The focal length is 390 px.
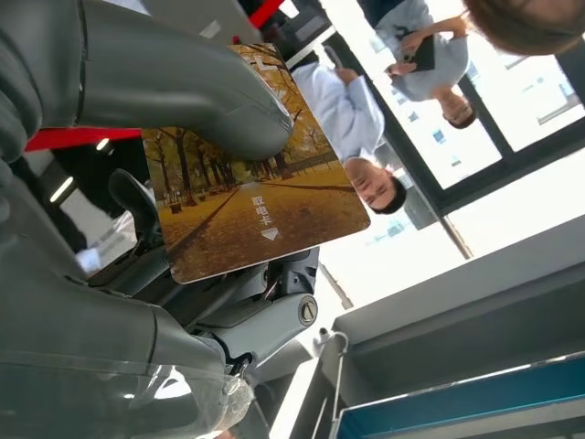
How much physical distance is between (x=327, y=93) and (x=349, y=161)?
1.038 feet

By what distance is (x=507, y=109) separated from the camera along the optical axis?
2974 millimetres

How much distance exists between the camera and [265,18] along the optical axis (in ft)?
3.728

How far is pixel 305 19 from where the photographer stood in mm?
1044

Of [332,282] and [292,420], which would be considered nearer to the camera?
[292,420]

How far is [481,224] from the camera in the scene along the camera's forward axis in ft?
10.717

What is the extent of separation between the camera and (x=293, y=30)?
1028 millimetres

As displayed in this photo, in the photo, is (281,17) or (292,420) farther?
(292,420)

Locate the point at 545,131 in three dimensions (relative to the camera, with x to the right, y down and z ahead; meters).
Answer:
(1.827, -0.638, 2.916)

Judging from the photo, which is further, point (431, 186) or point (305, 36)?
point (431, 186)

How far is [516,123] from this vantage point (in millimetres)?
2977

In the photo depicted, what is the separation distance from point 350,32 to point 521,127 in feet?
4.838

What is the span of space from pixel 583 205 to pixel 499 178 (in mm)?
591

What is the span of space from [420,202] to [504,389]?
5.831ft

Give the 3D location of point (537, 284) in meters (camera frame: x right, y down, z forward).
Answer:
(1.737, 0.467, 2.853)

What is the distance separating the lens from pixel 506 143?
302.9cm

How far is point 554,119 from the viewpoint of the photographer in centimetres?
287.6

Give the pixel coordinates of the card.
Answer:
[251, 206]
